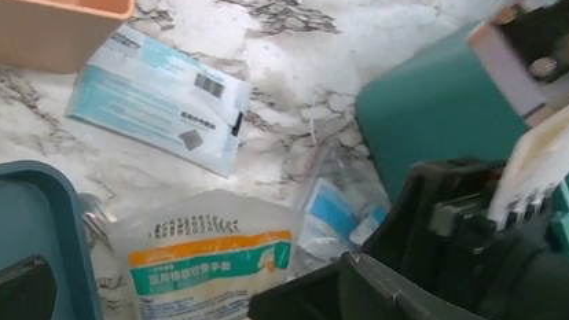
If x were measured rightward from the left edge, which of the white pouch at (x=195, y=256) and the image centre would have the higher x, the object or the centre? The centre
When the white pouch is dragged toward the photo's centre, which side of it trails, right or left? Left
